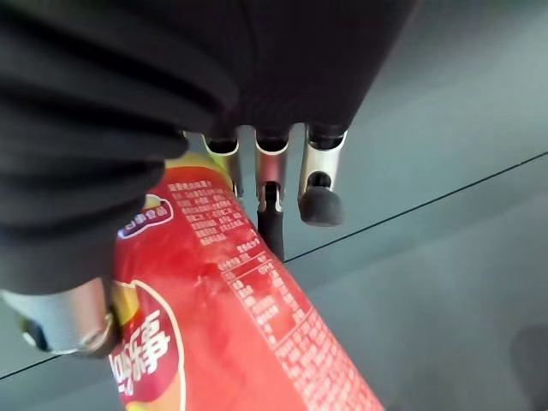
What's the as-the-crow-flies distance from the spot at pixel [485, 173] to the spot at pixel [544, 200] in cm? approx. 6.2 centimetres
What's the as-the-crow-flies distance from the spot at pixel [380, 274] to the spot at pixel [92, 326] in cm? approx. 25.7 centimetres
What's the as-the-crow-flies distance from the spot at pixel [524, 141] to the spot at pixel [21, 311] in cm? approx. 41.3 centimetres
